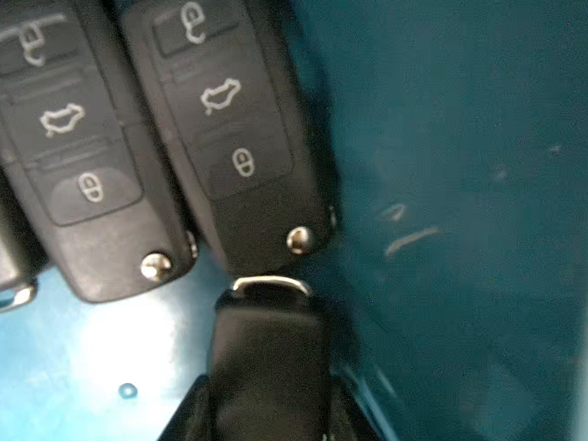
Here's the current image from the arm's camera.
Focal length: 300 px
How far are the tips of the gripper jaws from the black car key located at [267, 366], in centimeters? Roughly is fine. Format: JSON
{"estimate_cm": 2}
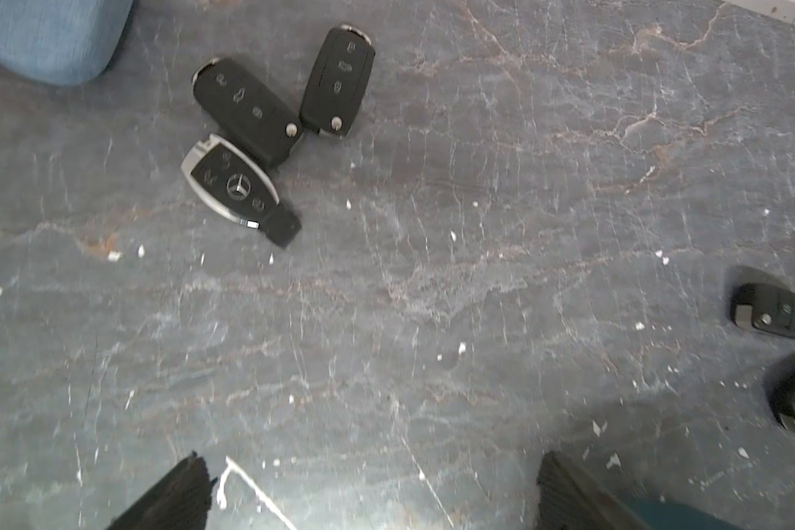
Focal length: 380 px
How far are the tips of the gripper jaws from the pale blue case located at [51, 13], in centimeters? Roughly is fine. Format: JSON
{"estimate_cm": 26}
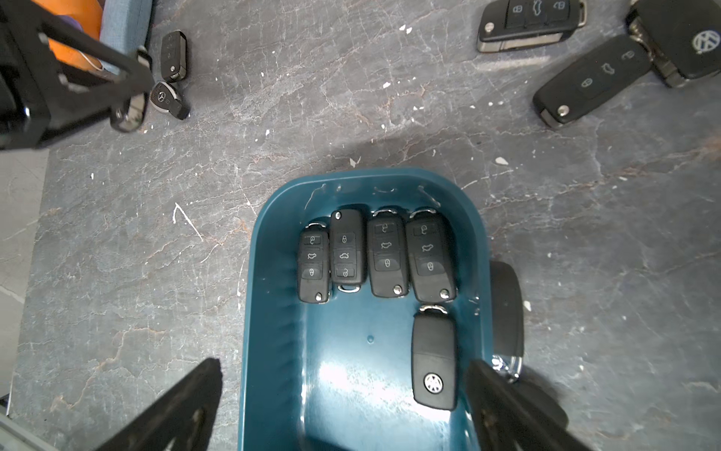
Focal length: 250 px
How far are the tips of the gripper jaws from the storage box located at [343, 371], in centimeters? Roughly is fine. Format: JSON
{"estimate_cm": 15}
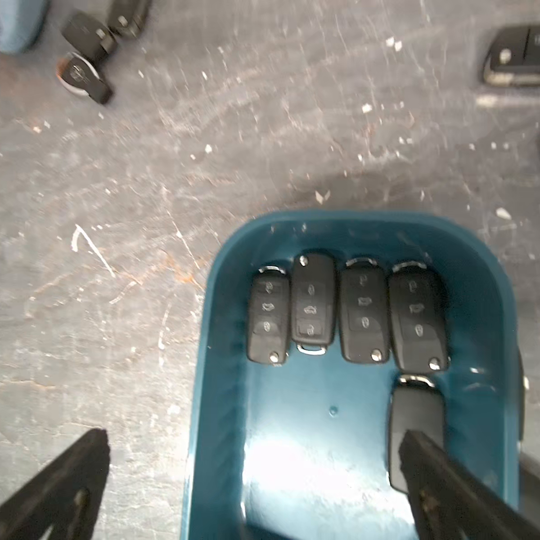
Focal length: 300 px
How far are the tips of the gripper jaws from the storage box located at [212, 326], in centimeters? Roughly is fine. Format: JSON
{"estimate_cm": 11}
